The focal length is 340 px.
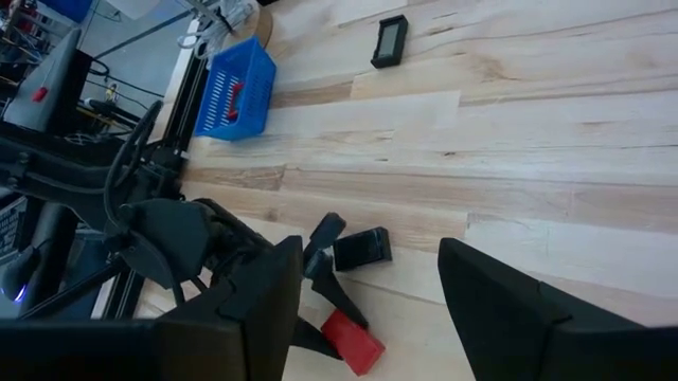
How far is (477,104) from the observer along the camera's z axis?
35.3cm

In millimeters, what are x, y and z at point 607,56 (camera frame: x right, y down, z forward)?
(234, -118, 297)

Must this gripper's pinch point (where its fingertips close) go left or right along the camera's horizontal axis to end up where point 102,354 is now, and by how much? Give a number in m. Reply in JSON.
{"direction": "left", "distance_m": 0.035}

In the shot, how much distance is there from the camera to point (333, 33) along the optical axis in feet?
1.697

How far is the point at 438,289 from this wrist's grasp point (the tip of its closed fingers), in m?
0.241

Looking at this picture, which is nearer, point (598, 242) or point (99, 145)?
point (598, 242)

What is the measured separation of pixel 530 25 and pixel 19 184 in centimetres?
50.3

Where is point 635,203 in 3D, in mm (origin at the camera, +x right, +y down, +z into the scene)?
(224, 9, 258)

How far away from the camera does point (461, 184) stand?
0.340 meters

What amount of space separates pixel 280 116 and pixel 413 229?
291mm

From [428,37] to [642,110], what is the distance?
0.754 ft

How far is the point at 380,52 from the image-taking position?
433 mm

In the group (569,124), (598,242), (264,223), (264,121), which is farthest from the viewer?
(264,121)

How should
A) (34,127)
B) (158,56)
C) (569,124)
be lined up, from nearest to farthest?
(569,124), (34,127), (158,56)

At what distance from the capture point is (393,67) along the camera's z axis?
16.99 inches

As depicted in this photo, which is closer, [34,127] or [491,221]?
[491,221]

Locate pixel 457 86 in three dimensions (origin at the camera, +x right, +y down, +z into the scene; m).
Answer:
(0.128, -0.116, 0.373)

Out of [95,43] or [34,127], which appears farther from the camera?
[95,43]

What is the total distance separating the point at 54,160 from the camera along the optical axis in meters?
0.305

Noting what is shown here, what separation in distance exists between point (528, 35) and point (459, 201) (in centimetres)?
18.2

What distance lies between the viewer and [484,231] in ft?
1.031

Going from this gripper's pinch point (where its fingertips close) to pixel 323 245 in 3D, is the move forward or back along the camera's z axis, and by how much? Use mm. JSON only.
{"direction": "forward", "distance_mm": 214}

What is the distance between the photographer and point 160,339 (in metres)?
0.036

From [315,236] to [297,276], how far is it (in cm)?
23.1

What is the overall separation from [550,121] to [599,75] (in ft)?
0.173

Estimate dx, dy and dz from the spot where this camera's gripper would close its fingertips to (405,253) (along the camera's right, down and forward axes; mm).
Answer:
(57, 44, 244)

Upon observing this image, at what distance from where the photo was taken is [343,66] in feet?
1.590
